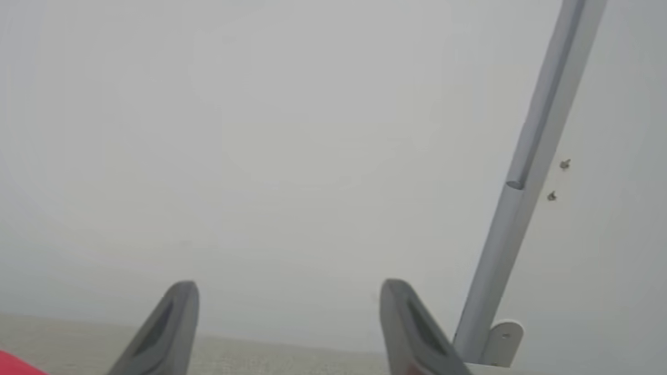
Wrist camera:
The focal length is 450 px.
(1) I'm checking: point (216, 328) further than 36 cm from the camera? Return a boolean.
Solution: True
